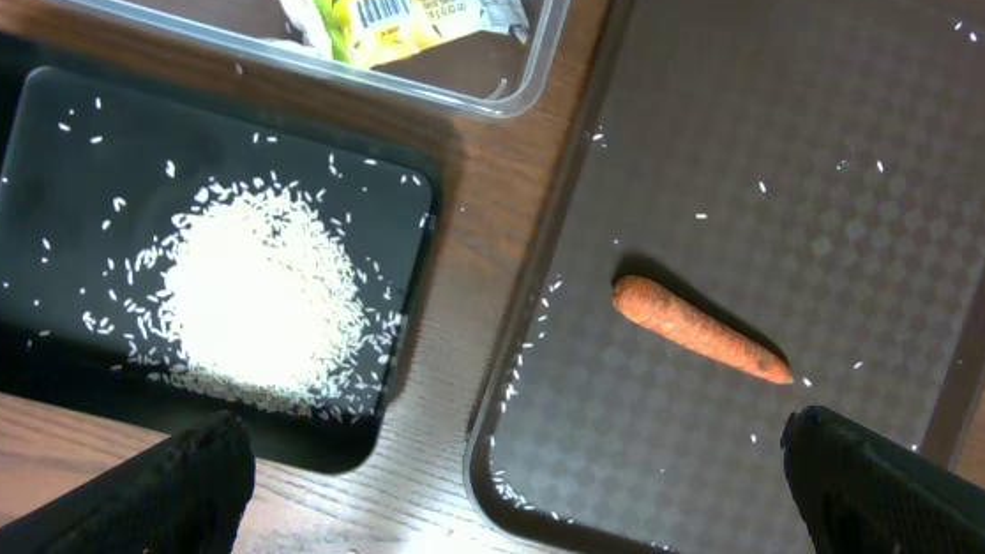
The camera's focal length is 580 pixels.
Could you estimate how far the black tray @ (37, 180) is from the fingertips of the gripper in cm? 38 centimetres
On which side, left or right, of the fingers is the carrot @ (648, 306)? right
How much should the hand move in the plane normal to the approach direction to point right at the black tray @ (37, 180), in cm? 28 centimetres to the left, 5 centimetres down
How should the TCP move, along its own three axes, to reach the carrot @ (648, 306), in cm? 8 centimetres to the right, 11 centimetres down, 21 centimetres forward
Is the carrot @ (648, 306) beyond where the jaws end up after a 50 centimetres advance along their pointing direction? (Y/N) N
